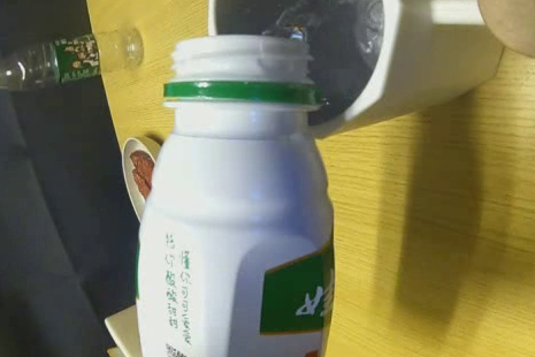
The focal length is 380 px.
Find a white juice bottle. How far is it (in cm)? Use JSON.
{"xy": [236, 217], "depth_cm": 8.1}
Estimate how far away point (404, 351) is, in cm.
28.4
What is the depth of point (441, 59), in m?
0.10
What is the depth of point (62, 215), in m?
0.71
